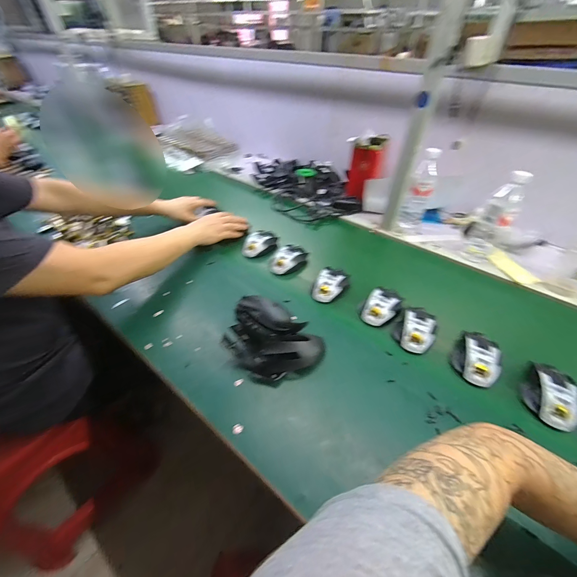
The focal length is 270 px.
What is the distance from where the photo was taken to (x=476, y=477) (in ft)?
0.695

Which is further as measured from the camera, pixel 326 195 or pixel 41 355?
pixel 326 195

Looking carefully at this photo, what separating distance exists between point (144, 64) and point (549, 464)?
6.327ft

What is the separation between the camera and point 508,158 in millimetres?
914

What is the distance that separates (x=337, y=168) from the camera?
48.65 inches

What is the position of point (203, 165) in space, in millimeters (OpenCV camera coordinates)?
(-364, -530, 1170)

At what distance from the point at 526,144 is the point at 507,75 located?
0.812 feet

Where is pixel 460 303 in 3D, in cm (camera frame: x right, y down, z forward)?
(48.7, 4.3, 76.9)

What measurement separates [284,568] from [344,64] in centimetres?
124.0

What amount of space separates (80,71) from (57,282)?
1959 millimetres

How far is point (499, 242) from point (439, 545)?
2.848 ft

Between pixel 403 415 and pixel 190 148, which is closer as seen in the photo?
pixel 403 415

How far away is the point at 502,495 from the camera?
21.6 cm

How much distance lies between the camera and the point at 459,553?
0.502 feet

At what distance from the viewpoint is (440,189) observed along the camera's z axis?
1090 mm

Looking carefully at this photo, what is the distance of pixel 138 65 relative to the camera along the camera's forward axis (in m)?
1.353

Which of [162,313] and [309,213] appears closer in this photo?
[162,313]

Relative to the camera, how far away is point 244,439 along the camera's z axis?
0.402m

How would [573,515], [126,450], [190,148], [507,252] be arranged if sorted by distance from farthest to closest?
1. [190,148]
2. [126,450]
3. [507,252]
4. [573,515]

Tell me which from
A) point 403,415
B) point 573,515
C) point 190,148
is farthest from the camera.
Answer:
point 190,148

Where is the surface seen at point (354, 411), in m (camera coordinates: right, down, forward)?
(0.105, 0.196, 0.436)

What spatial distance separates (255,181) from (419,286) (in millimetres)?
719

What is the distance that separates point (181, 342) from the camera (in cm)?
51.8
